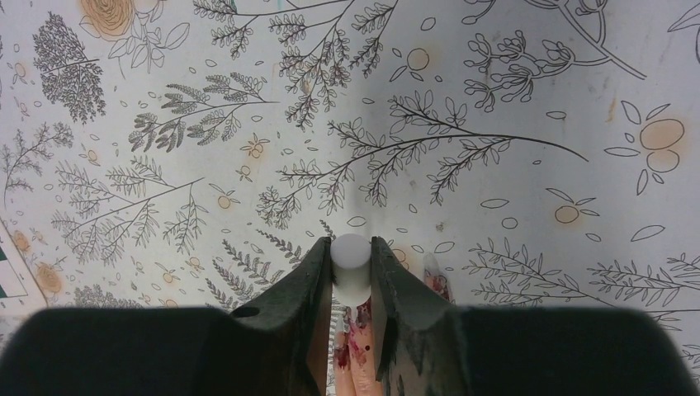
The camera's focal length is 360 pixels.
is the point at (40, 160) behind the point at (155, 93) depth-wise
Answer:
Yes.
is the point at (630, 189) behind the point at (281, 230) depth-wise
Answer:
No.
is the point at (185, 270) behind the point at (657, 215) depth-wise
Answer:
Yes.
